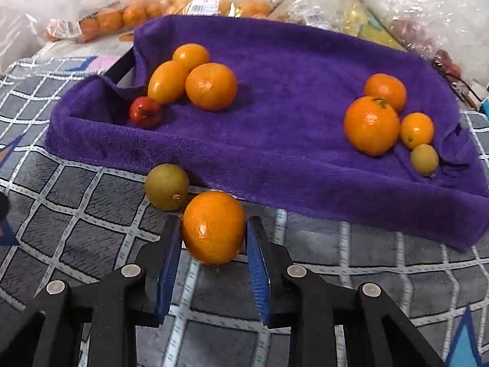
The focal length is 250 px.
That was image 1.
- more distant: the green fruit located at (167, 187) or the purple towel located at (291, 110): purple towel
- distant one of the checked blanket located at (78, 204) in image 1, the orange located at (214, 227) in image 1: checked blanket
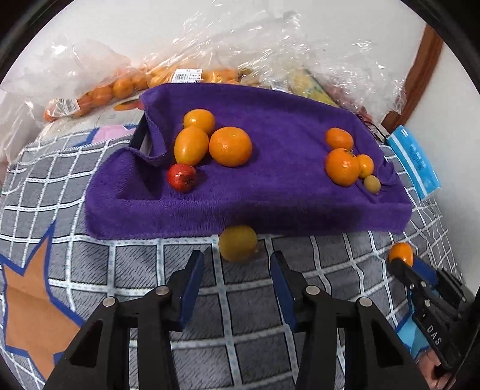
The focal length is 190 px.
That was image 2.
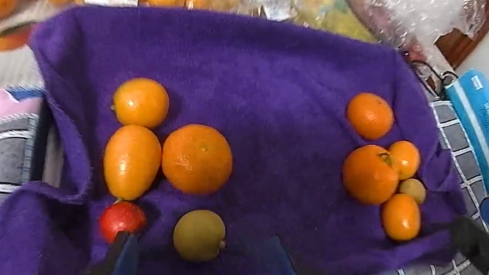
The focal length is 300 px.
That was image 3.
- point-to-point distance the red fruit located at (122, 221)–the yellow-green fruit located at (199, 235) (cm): 3.9
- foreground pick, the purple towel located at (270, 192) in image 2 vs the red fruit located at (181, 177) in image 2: red fruit
